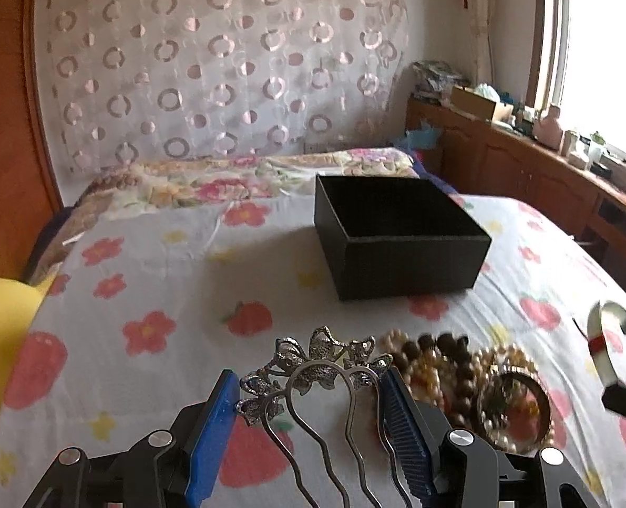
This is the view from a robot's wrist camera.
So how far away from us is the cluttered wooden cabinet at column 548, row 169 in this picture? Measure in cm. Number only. 112.4
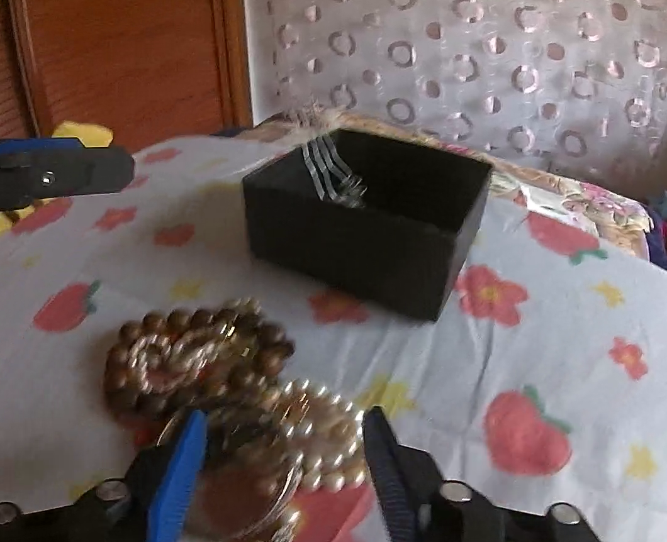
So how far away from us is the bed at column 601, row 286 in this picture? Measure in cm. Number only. 24.5
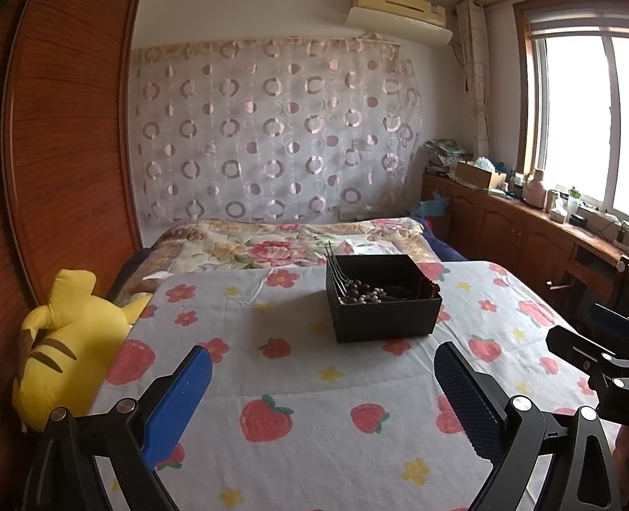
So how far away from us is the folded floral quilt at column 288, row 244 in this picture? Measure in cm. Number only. 126.6
